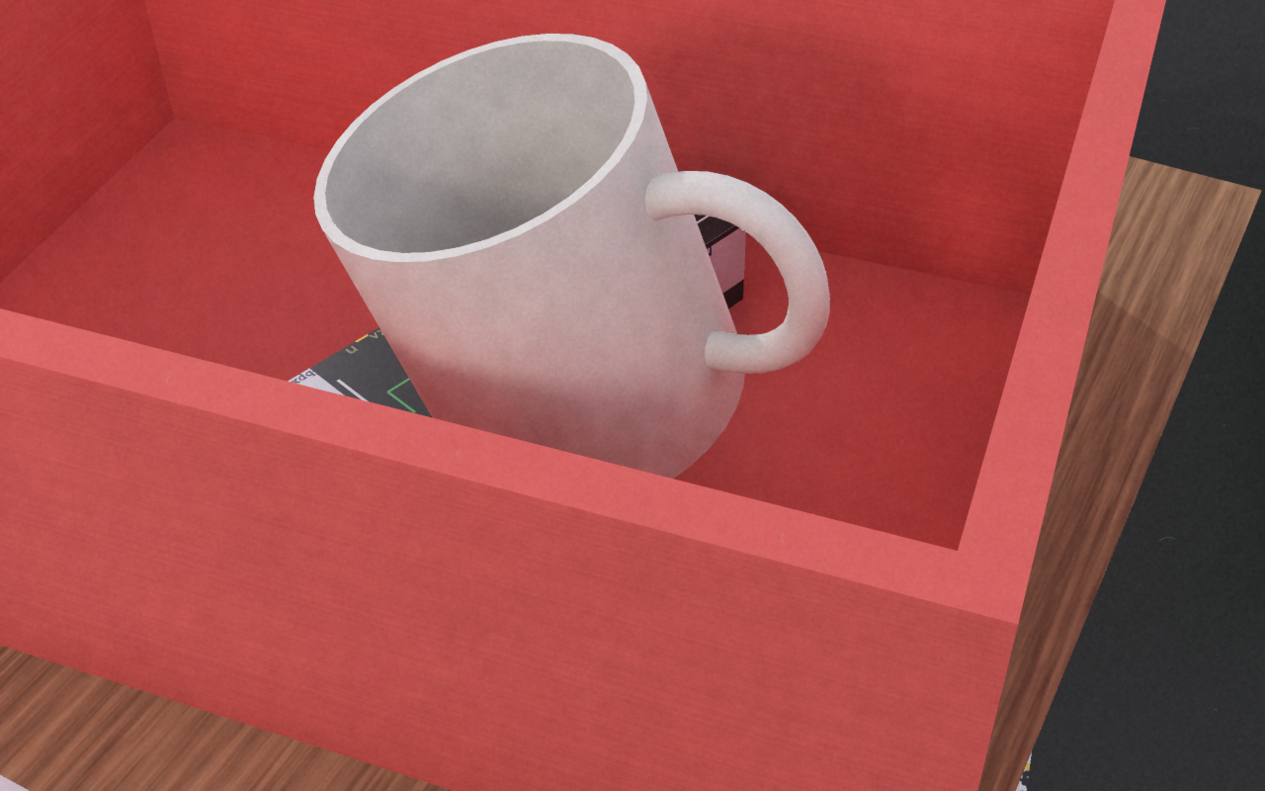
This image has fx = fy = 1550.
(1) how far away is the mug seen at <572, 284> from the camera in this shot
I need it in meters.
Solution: 0.353 meters.
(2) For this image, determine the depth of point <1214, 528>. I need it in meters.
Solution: Its depth is about 1.407 meters.
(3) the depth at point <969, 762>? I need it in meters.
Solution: Roughly 0.315 meters.
